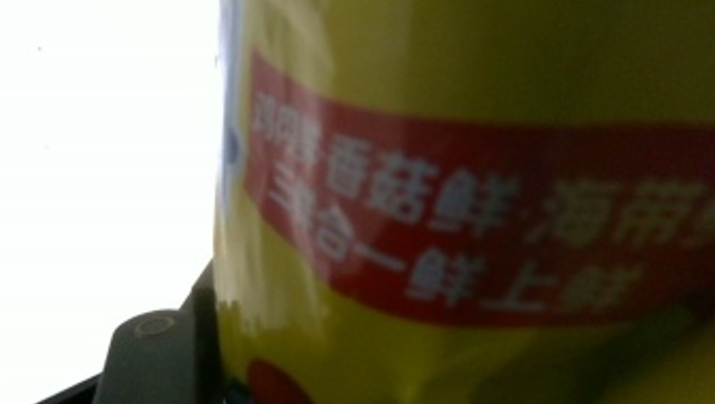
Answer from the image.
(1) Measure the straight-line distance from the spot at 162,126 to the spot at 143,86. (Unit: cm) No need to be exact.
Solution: Around 3 cm.
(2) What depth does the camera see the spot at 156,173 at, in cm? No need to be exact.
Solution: 28 cm from the camera.
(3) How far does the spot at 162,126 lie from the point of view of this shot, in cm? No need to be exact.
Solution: Depth: 27 cm.
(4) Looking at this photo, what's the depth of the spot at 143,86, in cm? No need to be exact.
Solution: Around 25 cm.
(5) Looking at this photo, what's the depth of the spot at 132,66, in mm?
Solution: The depth is 236 mm.
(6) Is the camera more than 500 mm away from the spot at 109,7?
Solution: nope
